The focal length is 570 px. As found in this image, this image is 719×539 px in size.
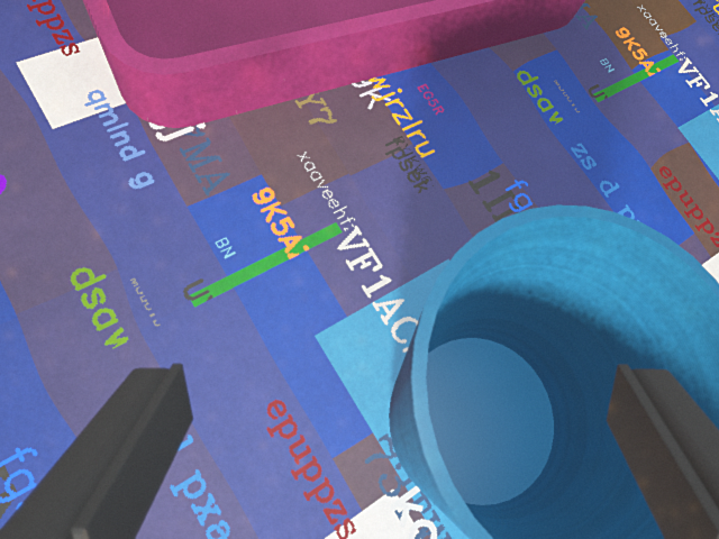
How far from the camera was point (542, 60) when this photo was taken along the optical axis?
25.0 centimetres

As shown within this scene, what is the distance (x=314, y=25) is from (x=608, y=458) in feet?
0.63

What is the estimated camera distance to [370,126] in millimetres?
222

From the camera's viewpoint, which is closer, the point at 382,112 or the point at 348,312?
the point at 348,312

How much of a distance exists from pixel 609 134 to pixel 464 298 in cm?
13.6

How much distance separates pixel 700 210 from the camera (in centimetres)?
23.7

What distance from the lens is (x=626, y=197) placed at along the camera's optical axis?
23.3 centimetres

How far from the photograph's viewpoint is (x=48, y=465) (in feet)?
0.54

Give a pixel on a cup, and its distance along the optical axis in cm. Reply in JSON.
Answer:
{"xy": [556, 370], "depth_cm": 18.6}

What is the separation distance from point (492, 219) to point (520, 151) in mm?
36

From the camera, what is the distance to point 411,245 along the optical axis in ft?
0.68

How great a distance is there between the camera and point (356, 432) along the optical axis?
183mm

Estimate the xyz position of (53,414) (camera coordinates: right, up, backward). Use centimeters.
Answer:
(-8.9, -4.3, -17.0)

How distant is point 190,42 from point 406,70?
0.279 ft

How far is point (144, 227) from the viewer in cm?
19.3

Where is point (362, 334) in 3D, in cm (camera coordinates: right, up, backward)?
(0.1, -2.2, -19.4)
